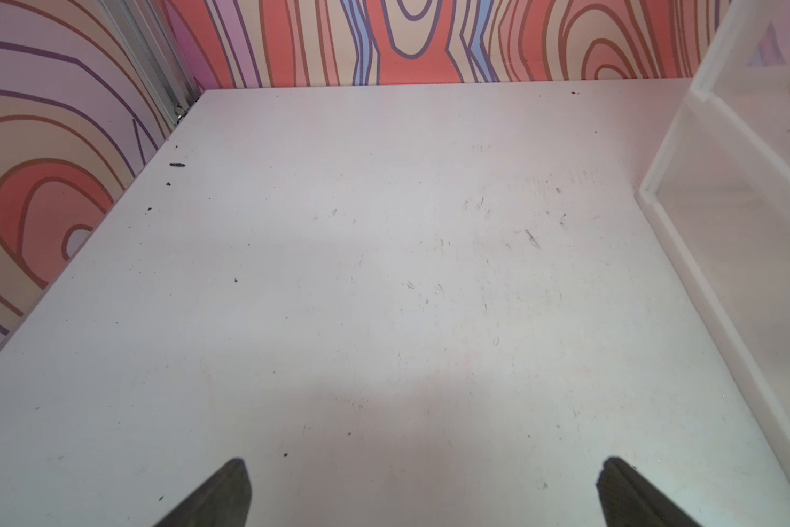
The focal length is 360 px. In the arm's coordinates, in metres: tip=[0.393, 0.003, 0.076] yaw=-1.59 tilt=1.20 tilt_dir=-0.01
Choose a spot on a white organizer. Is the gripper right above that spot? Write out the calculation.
White organizer: at (786, 192)
Spot straight below the gripper: (426, 526)
Offset right in the picture ≈ 0.151 m
Offset up in the picture ≈ 0.097 m
Picture right, in the arm's axes = (cos(yaw), sin(yaw)) = (cos(-1.59), sin(-1.59)) = (-0.019, -1.000)
Picture up, in the arm's axes = (-sin(yaw), cos(yaw)) = (1.000, -0.019)
Move = offset right × picture right + offset up × picture up = 0.151 × (-0.019, -1.000) + 0.097 × (1.000, -0.019) = (0.094, -0.153) m
Target = tip + move = (0.393, 0.003) + (0.094, -0.153) = (0.487, -0.150) m
Length of the move = √(0.094² + (-0.153)²) = 0.180 m
Lined up (within 0.02 m)? 0.180 ≥ 0.02, so no
